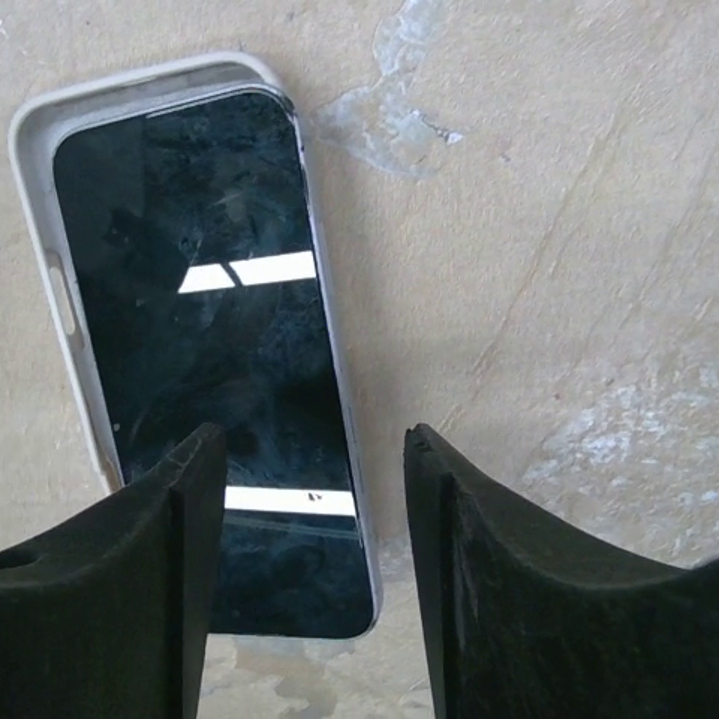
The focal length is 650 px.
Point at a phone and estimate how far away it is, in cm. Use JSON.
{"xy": [158, 150], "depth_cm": 15.8}
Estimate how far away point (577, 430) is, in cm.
18.2
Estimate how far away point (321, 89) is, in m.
0.17
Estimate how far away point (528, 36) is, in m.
0.15
